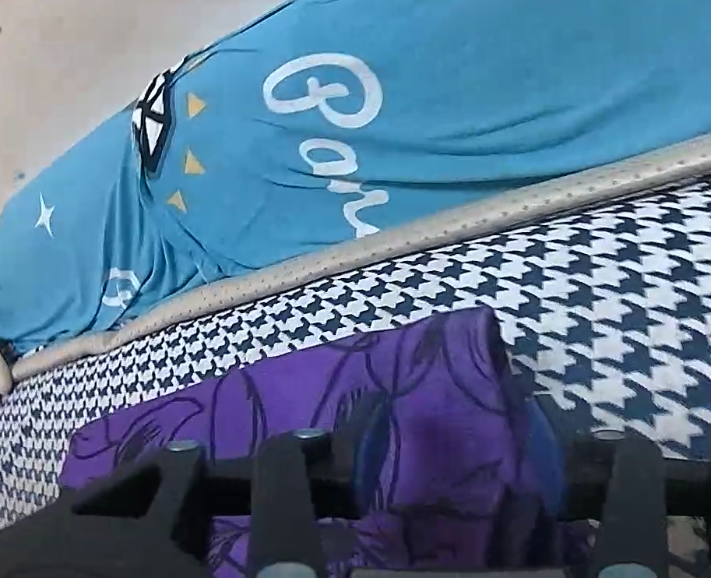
Tell me how far into the scene the point at (x=192, y=362) sits, measured from the camera. Use cm.
41.3
how about the point at (x=336, y=39), is it farther than 22 cm from the camera
Answer yes or no.
yes
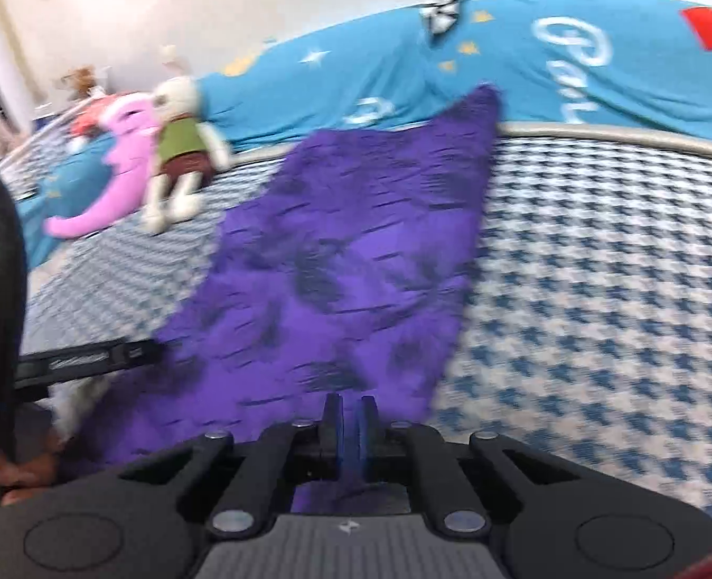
Tell me how far into the scene the point at (x=418, y=374) sits, measured from the camera. Use cm.
20.3
how about the point at (x=56, y=359), is it farther than 10 cm from the camera
Answer yes or no.
yes
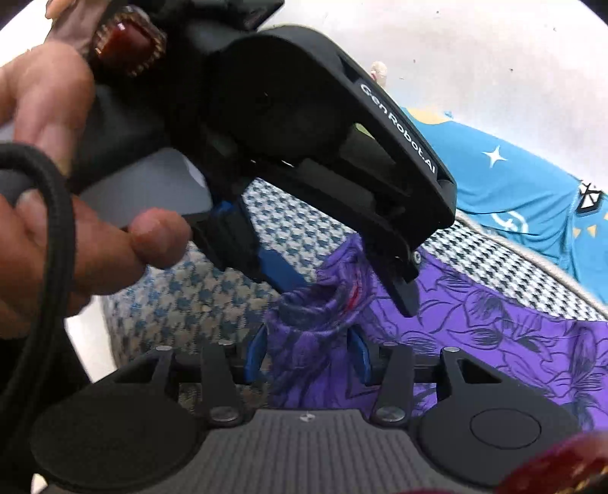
Tell me how far into the scene the point at (x=181, y=429) sits, measured from the camera. Use cm.
4.8
how about the point at (x=329, y=66), is it farther than 3 cm from the camera
Answer yes or no.
yes
